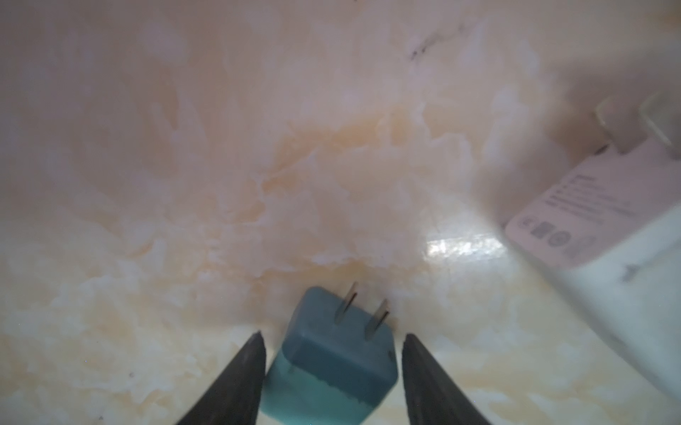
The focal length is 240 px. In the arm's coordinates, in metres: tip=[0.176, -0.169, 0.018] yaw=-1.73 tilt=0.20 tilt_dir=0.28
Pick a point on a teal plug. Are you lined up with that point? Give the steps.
Teal plug: at (334, 363)
Spot straight below the gripper: (333, 346)
Gap right in the image ≈ 0.001 m
Gap up in the image ≈ 0.006 m (as if seen from straight overhead; perspective puts the point's pixel below the landing spot)
Image right, in the arm's axes = (cos(yaw), sin(yaw)) = (cos(-1.73), sin(-1.73)) = (-0.159, -0.987)
Image up, in the arm's axes = (-sin(yaw), cos(yaw)) = (0.987, -0.159)
Move = gap right * image right + gap up * image up = 0.001 * (-0.159, -0.987) + 0.006 * (0.987, -0.159) = (0.006, -0.002) m
New position = tip + move = (0.176, -0.169) + (0.006, -0.002) = (0.182, -0.171) m
Distance to move = sqrt(0.006^2 + (-0.002)^2) = 0.006 m
Lined up (within 0.02 m)? 0.006 < 0.02, so yes
